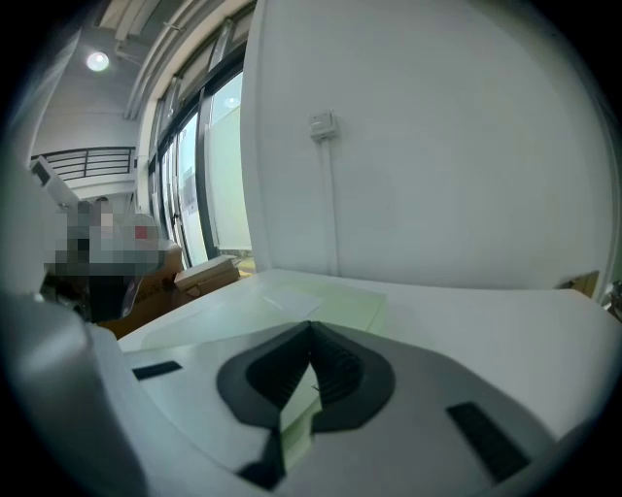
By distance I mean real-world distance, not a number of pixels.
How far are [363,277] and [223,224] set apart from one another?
132.5cm

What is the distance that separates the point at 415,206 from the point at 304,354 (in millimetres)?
442

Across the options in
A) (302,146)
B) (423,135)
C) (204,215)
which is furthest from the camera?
(204,215)

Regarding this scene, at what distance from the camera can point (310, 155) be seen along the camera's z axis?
44.4cm

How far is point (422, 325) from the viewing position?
22.5 cm

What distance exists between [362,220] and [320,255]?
19.0 centimetres

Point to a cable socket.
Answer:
(322,122)

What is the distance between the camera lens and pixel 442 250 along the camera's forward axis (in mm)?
343

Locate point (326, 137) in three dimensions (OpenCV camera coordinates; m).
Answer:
(0.046, -0.357, 0.404)

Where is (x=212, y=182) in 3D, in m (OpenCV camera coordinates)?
(-0.983, -0.652, 1.209)

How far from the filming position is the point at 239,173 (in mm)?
1025

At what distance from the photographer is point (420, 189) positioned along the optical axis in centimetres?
33.7

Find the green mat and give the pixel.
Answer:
(330, 301)

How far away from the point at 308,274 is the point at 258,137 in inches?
23.18

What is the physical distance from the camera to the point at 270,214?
0.563 meters

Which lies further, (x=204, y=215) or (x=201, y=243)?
(x=201, y=243)

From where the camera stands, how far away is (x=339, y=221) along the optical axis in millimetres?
460

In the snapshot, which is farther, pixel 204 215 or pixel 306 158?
pixel 204 215

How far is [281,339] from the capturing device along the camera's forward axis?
80 millimetres
